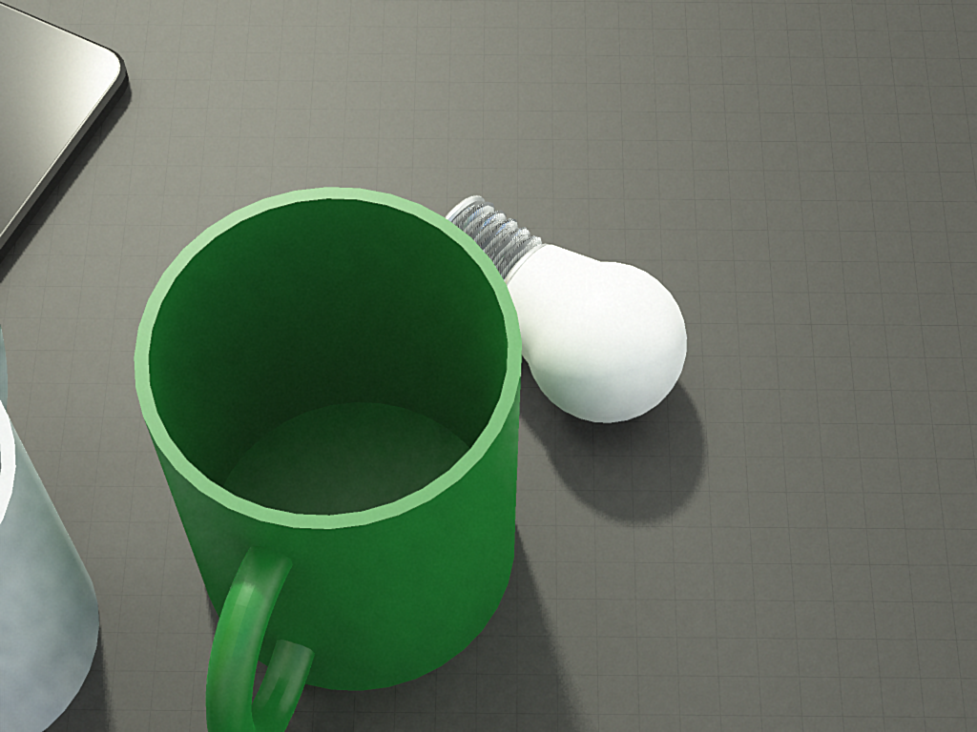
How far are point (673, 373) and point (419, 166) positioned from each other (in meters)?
0.110

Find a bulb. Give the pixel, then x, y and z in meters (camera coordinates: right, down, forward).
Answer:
[583, 320], at (0.024, -0.012, 0.484)

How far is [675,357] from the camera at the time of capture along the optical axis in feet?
1.611

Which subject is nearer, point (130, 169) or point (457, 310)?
point (457, 310)

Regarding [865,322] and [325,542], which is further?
[865,322]

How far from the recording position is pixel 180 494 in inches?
16.10

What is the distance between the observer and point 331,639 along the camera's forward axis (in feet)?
1.464

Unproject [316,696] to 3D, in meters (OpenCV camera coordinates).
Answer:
(-0.044, 0.084, 0.480)

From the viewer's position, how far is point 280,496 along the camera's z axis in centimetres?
50.1

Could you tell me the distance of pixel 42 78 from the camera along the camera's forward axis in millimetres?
559

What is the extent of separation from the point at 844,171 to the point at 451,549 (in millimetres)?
200

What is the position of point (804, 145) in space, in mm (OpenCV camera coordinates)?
(93, -65, 558)

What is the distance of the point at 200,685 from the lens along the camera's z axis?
48.1cm

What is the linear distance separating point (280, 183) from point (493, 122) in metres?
0.066

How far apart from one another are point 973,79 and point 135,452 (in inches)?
10.71

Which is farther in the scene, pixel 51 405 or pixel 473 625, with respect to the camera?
pixel 51 405

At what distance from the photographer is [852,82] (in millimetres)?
569

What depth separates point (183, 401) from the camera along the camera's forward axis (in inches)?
17.55
